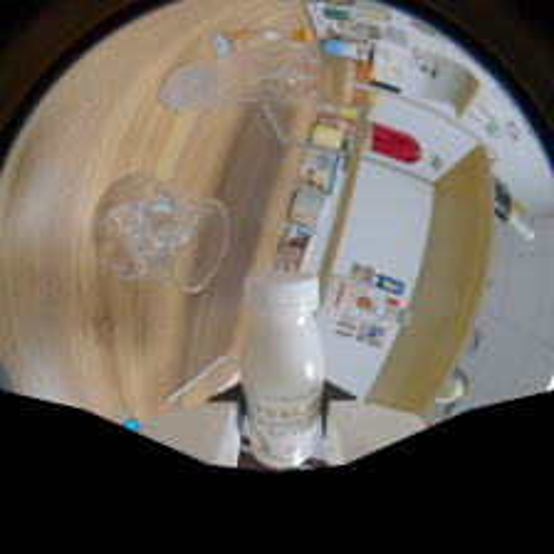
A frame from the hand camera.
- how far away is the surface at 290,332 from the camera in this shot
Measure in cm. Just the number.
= 9.2
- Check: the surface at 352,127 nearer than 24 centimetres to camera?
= no
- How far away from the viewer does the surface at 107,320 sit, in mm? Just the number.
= 143
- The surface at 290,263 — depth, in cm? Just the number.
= 58.4
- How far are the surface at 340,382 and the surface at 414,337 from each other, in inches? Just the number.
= 81.8
